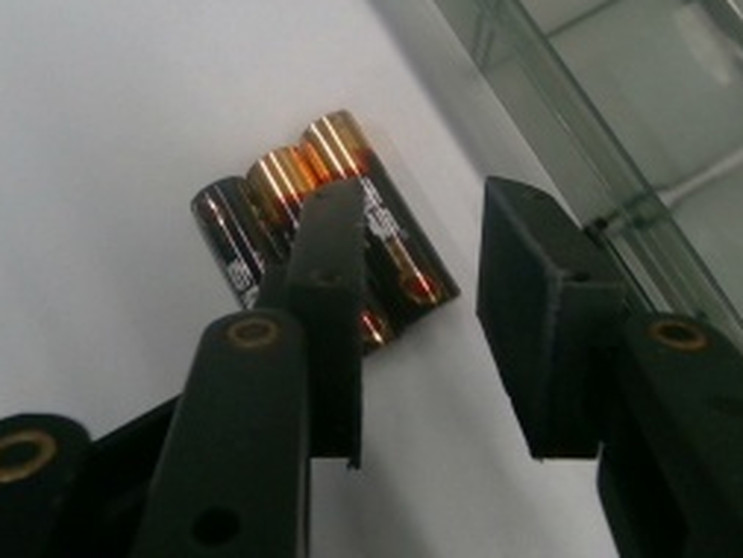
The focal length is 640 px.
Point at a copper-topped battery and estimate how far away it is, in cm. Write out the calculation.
Position in the image: (339, 154)
Endpoints: (320, 122), (433, 308)
Apparent size = √((433 − 320)² + (308 − 122)²) = 218 px
Physical size ≈ 4.7 cm
Distance from the camera = focal length × physical size ÷ apparent size = 640 × 4.7 ÷ 218 = 13.8 cm
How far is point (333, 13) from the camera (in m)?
0.163
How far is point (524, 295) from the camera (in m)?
0.080
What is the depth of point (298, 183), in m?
0.141
